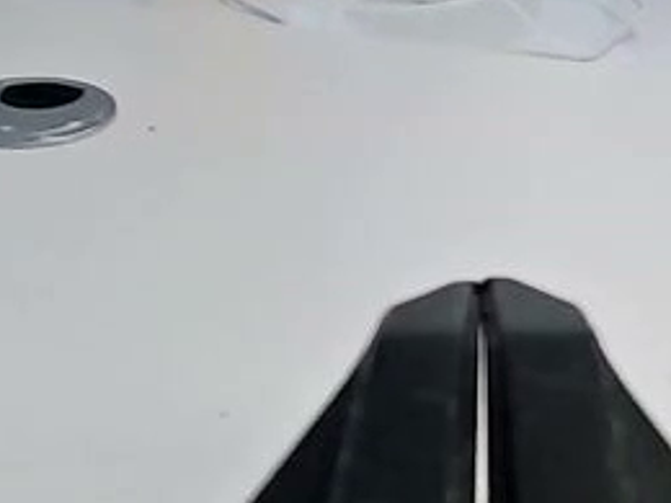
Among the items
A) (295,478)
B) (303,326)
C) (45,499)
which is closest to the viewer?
(295,478)

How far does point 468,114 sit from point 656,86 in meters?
0.121

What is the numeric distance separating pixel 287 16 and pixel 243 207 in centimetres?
21.4

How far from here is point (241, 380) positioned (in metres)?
0.199

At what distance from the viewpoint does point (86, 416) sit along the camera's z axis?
0.189 m

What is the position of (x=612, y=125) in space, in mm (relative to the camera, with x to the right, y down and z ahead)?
(127, -58, 346)

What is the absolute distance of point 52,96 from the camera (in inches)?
13.06

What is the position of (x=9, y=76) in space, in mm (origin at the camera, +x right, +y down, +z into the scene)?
(-133, -72, 355)

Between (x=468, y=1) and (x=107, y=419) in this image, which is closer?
(x=107, y=419)

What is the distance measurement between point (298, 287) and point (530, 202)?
10.0cm

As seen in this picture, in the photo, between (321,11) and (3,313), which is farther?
(321,11)

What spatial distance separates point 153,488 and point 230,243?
0.095 m

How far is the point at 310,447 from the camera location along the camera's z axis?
0.071 meters

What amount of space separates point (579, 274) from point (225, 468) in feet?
0.420

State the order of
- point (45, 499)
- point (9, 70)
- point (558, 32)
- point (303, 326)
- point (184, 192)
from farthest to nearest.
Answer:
1. point (558, 32)
2. point (9, 70)
3. point (184, 192)
4. point (303, 326)
5. point (45, 499)

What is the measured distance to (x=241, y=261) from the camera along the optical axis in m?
0.242

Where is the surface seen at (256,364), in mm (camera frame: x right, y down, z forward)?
(-19, 29, 204)

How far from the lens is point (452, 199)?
28.1cm

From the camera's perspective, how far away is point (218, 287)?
23.2 cm

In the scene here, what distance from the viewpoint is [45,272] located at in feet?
0.773

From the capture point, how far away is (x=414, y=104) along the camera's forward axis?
0.354 metres

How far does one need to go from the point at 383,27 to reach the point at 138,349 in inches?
11.54

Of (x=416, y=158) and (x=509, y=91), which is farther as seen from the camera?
(x=509, y=91)
